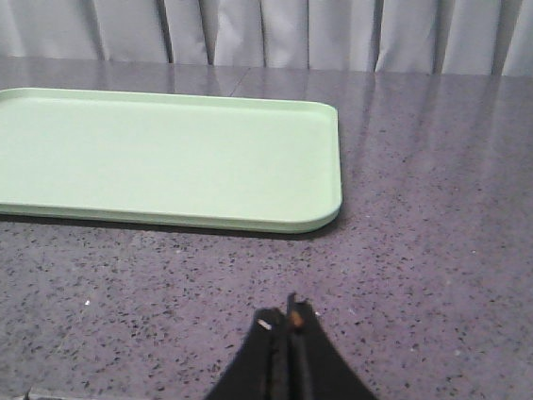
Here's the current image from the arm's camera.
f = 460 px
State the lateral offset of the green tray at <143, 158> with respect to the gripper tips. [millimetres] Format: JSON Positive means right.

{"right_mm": -116}

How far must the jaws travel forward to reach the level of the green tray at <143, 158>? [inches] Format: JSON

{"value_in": 11}

